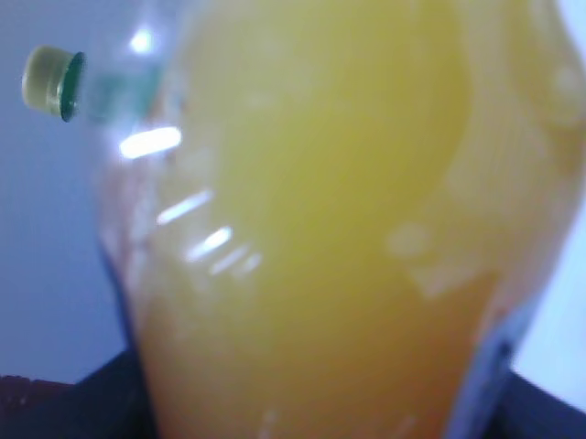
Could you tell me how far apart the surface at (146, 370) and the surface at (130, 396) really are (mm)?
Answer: approx. 8 mm
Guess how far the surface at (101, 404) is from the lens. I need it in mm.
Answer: approx. 69 mm
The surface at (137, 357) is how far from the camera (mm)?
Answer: approx. 85 mm
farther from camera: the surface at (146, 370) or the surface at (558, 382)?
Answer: the surface at (558, 382)
